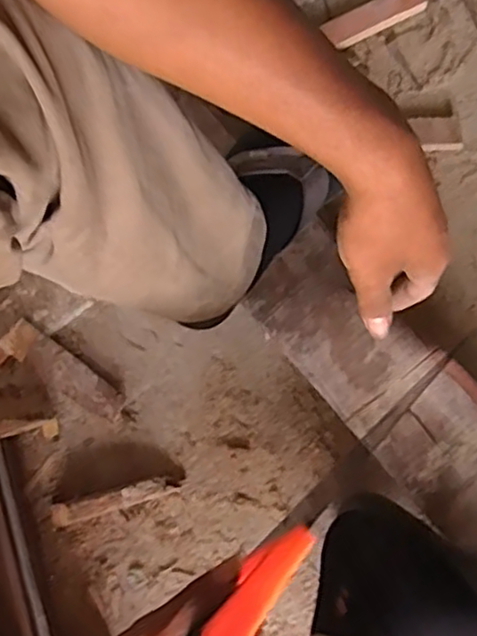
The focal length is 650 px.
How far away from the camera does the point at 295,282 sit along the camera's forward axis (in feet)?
2.140

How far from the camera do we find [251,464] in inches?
28.53

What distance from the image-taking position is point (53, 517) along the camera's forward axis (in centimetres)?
72.0

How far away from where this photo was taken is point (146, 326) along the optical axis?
28.91 inches

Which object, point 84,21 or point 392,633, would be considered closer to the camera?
point 84,21

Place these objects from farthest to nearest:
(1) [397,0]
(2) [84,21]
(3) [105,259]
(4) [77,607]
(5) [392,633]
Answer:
1. (1) [397,0]
2. (4) [77,607]
3. (5) [392,633]
4. (3) [105,259]
5. (2) [84,21]

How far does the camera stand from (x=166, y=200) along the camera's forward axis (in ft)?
1.246

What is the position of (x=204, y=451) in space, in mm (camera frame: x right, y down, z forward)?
(-37, 143, 729)

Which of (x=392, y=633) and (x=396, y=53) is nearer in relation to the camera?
(x=392, y=633)

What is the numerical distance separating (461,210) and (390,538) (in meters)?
0.379

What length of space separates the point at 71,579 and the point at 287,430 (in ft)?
0.892

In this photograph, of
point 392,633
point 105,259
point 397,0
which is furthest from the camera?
point 397,0

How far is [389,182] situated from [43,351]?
51.1 cm

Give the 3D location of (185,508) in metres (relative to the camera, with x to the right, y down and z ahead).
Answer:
(-0.056, 0.201, 0.723)

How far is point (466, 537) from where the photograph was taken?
631 millimetres

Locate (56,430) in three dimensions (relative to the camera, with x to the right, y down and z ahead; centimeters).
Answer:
(-19.9, 12.0, 73.4)

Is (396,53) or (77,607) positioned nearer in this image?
(77,607)

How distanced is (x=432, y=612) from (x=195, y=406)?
12.14 inches

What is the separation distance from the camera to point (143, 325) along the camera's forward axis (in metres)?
0.735

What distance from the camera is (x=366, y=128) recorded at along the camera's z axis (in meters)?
0.293

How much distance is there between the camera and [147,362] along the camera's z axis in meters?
0.737

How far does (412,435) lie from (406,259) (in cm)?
31.5

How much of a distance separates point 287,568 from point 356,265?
0.624 ft
